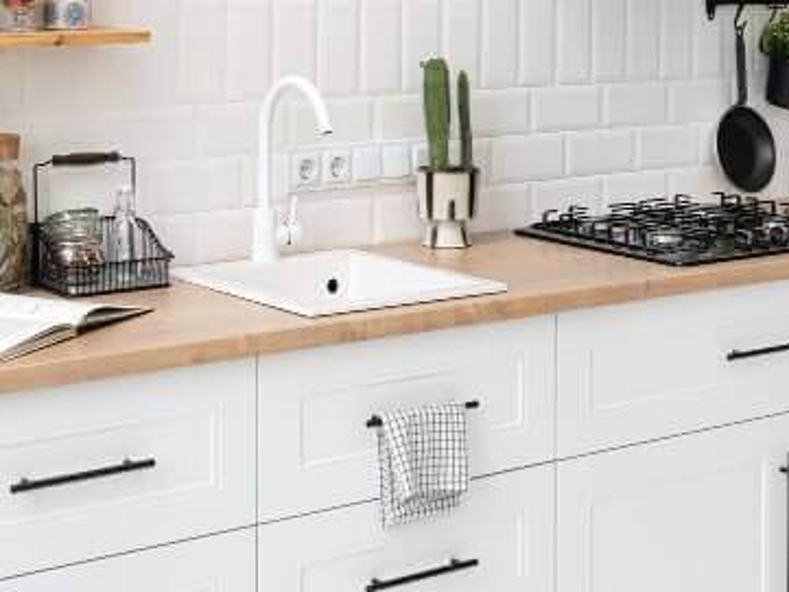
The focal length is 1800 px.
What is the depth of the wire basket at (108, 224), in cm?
304.7
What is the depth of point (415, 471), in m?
2.832
